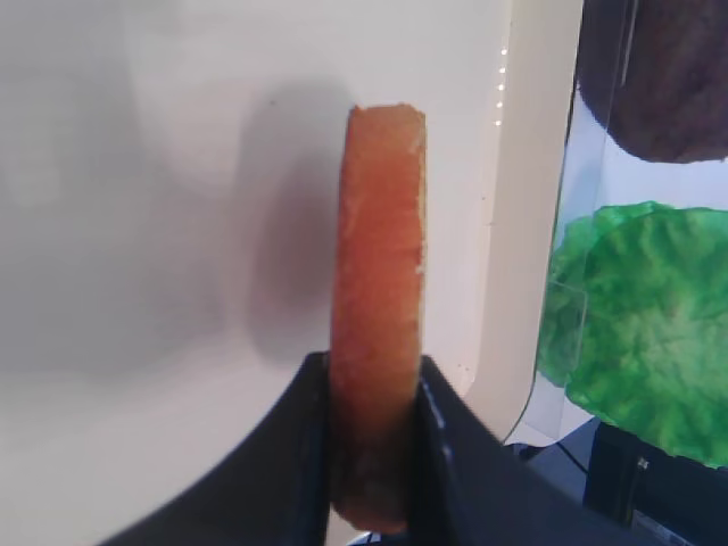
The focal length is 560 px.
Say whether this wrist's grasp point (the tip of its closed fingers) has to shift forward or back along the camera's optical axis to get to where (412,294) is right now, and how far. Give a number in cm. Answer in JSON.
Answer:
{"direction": "back", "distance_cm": 3.1}

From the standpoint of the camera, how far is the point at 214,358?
0.552ft

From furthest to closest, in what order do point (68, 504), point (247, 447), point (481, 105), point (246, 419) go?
point (481, 105)
point (246, 419)
point (68, 504)
point (247, 447)

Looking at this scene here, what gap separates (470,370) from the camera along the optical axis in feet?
0.85

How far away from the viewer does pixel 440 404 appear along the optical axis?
0.09 meters

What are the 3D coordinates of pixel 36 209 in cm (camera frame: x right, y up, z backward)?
(-7.4, 0.9, -12.7)

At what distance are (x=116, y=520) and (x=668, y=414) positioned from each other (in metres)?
0.23

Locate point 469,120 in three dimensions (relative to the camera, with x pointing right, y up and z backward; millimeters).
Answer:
(38, 47, -206)

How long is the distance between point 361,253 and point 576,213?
7.86 inches

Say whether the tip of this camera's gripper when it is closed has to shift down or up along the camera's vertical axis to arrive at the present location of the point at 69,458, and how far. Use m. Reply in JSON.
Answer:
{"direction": "down", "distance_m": 0.029}

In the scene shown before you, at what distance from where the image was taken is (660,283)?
0.25 meters

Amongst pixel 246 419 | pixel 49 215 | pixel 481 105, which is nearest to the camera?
pixel 49 215

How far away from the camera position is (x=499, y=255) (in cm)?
24.0

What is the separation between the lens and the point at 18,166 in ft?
0.40

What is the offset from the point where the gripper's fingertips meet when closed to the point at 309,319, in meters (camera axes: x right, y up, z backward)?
(-0.020, 0.004, -0.065)

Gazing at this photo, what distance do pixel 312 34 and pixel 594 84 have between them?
0.13m

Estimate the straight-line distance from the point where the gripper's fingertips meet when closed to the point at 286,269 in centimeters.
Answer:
6.3

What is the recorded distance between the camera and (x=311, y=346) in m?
0.19

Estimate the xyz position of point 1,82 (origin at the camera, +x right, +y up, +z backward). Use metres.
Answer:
(-0.075, 0.034, -0.117)

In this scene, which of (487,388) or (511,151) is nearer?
(511,151)

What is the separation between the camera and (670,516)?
420 mm

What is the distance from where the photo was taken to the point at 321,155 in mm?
169

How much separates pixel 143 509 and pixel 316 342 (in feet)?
0.23

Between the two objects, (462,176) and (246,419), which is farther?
(462,176)

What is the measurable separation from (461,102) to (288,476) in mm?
158

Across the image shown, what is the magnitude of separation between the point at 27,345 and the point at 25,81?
2.42 inches
